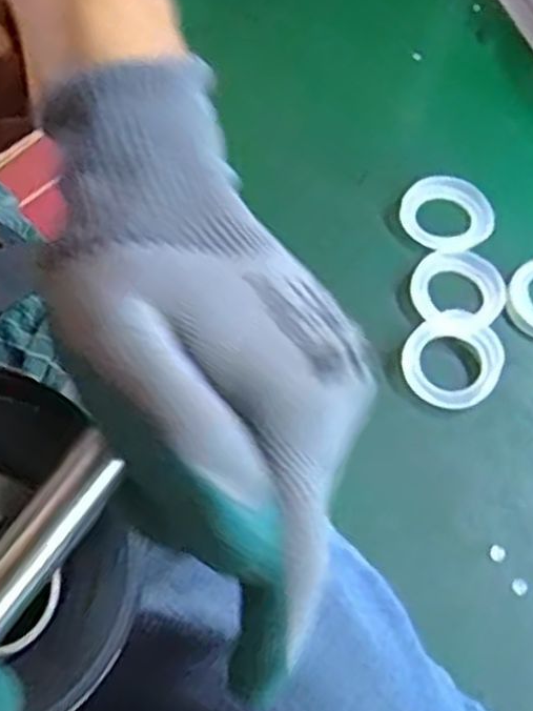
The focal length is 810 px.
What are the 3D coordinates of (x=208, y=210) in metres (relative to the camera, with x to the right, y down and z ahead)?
(-0.016, -0.040, 0.223)

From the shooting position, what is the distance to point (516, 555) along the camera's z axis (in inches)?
18.53

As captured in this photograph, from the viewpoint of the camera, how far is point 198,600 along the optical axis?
31.7 cm

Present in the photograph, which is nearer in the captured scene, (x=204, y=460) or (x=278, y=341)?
(x=204, y=460)

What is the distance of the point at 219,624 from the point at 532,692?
0.723 feet

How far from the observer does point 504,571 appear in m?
0.465

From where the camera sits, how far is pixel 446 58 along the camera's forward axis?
2.154 ft

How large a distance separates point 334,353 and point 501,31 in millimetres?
550

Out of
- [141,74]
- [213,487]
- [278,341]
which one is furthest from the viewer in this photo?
[141,74]

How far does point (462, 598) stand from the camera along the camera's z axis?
0.460 metres

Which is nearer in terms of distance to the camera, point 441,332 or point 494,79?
point 441,332

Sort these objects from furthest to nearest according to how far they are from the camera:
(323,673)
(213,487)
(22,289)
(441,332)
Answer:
(441,332) → (22,289) → (323,673) → (213,487)

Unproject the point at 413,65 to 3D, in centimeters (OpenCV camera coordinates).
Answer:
(11.3, -22.6, 65.0)

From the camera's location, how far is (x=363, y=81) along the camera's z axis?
2.180ft

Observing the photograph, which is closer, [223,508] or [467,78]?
[223,508]

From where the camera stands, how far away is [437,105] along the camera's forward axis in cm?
63.5

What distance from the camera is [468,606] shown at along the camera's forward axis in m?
0.458

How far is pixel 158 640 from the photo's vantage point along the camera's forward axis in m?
0.321

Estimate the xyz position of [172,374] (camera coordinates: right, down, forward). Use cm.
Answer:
(-2.1, 0.4, 18.0)

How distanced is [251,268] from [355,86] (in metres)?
0.498

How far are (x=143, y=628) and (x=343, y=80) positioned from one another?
1.630ft

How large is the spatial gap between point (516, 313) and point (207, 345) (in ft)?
1.290
